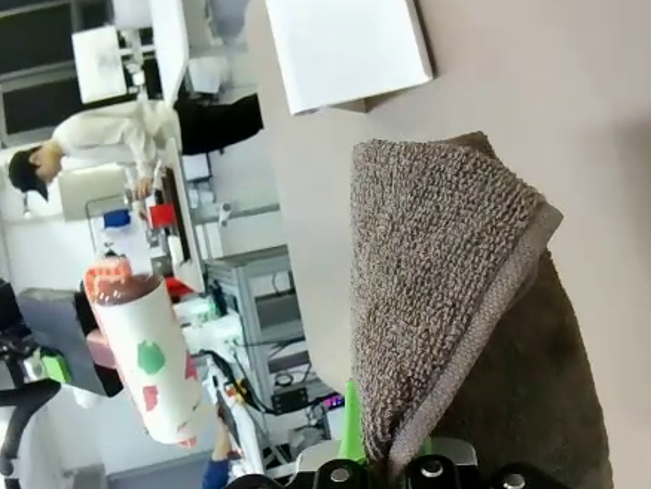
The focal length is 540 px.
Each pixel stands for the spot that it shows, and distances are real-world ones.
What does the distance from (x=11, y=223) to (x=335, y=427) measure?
426.2cm

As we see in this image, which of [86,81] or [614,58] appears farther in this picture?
[86,81]

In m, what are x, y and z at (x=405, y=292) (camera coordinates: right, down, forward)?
(0.018, 0.010, 0.119)

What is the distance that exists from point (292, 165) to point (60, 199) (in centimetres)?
516.9

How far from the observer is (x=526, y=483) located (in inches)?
3.63

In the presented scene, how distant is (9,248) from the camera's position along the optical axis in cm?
479.5

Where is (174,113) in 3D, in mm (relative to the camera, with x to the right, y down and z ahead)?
(-615, -543, 2131)

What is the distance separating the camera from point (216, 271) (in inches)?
93.50

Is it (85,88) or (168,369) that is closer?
(168,369)

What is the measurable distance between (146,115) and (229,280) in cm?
75.9

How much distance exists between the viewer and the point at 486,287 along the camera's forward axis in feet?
0.368

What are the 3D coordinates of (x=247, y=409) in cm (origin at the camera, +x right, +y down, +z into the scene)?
(-30.9, 66.7, 210.7)

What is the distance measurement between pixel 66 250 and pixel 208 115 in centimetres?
359.1

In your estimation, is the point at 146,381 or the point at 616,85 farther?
the point at 146,381

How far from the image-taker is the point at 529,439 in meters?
0.137

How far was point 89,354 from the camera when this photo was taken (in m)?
0.343

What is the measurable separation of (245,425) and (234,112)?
1.347 m

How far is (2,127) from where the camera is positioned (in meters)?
4.582

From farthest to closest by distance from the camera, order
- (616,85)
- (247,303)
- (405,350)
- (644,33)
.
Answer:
(247,303), (616,85), (644,33), (405,350)

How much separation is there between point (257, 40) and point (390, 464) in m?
0.745

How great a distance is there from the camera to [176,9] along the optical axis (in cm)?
151.3

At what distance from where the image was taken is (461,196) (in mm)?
121

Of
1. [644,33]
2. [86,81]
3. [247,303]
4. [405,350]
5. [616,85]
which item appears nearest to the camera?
[405,350]
